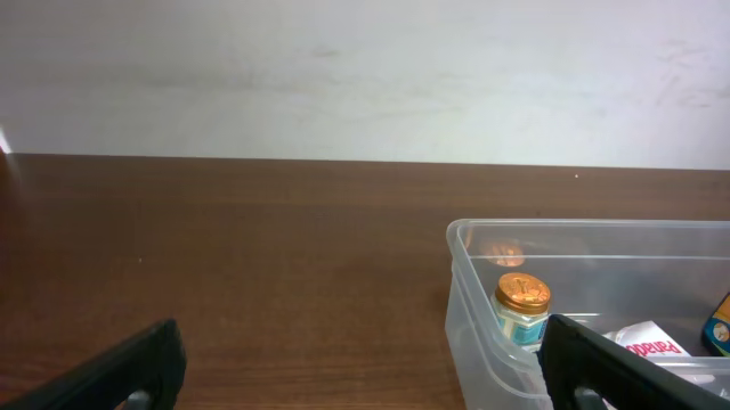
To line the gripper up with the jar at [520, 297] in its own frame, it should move 11.1 cm to the right and 10.4 cm down.
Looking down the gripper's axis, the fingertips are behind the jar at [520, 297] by 13.9 cm.
